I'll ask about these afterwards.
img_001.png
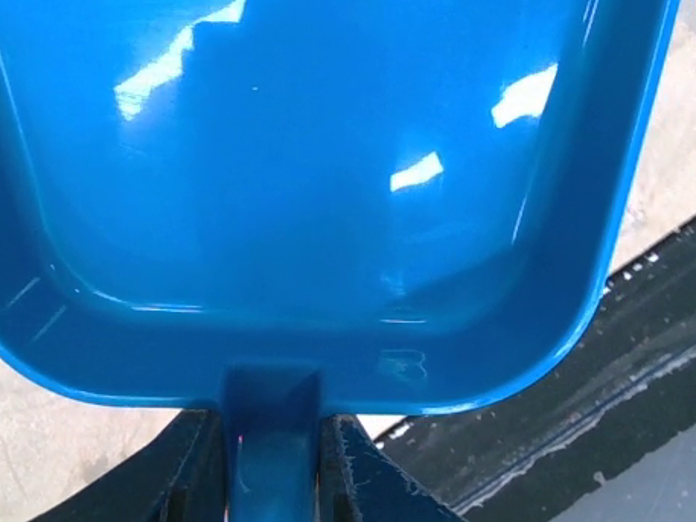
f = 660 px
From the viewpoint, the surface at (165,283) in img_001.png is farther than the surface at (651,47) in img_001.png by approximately twenty-eight millimetres.
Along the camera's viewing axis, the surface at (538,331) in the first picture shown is one hundred twenty-eight millimetres out.
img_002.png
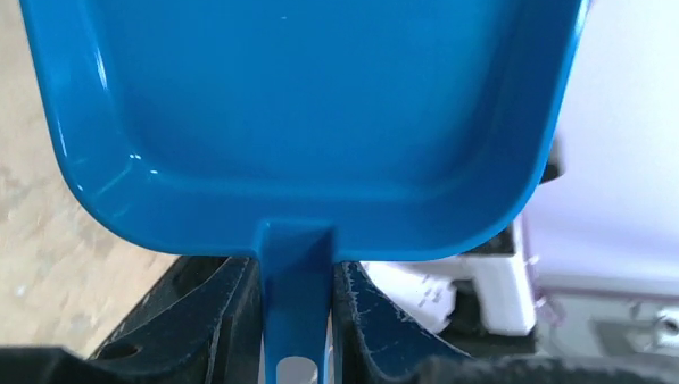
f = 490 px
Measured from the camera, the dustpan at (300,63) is one hundred twenty-six millimetres away.
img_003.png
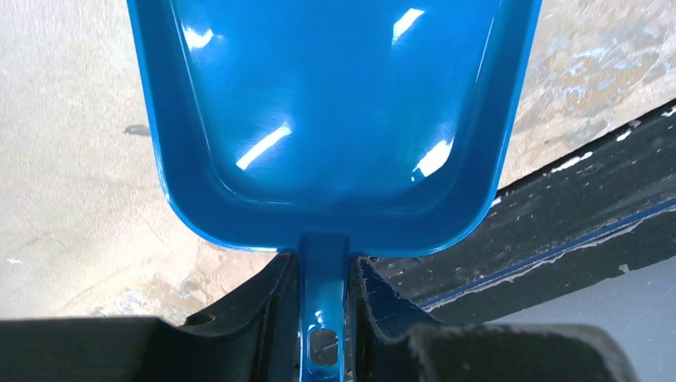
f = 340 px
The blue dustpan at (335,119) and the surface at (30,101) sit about one hundred thirty-one millimetres from each other.
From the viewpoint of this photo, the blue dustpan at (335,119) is one hundred thirty millimetres away.
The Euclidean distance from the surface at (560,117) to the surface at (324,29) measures one hundred thirteen millimetres.
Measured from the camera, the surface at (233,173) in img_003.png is one hundred thirty-nine millimetres away.
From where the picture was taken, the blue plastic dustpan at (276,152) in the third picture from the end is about one hundred twenty-eight millimetres away.
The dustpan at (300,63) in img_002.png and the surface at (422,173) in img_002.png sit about forty-six millimetres from each other.
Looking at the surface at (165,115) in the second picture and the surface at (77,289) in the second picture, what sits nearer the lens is the surface at (165,115) in the second picture.
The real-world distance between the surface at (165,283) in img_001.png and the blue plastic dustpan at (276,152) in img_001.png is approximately thirty-seven millimetres.
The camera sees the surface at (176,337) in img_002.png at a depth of seventy-six millimetres.
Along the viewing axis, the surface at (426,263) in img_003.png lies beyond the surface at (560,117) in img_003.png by sixty-one millimetres.
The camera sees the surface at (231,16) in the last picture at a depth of one hundred nineteen millimetres.
